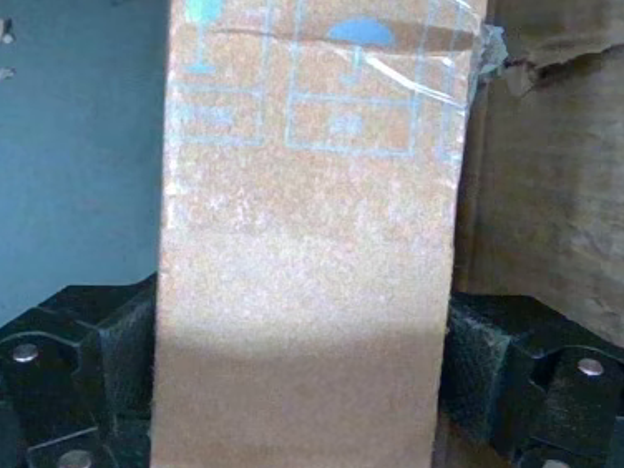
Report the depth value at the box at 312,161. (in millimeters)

125

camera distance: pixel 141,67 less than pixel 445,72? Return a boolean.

False

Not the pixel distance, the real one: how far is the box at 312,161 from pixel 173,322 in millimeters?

37

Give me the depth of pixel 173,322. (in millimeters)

126

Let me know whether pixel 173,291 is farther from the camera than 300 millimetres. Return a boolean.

False

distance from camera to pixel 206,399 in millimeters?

128

